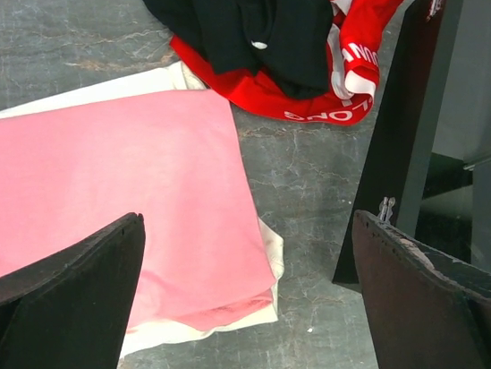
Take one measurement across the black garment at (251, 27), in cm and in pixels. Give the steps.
Real size: about 16.3 cm
Edge pixels: (168, 27), (329, 27)
Apparent size = 329 - 168 = 161 px
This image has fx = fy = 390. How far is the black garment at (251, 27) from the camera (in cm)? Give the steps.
Depth = focal length * real size / apparent size = 390 * 16.3 / 161 = 39.5 cm
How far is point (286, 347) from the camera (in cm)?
35.4
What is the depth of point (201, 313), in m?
0.32
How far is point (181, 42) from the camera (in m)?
0.39
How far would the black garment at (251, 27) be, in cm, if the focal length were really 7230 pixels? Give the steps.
Depth = focal length * real size / apparent size = 7230 * 16.3 / 161 = 732.0 cm
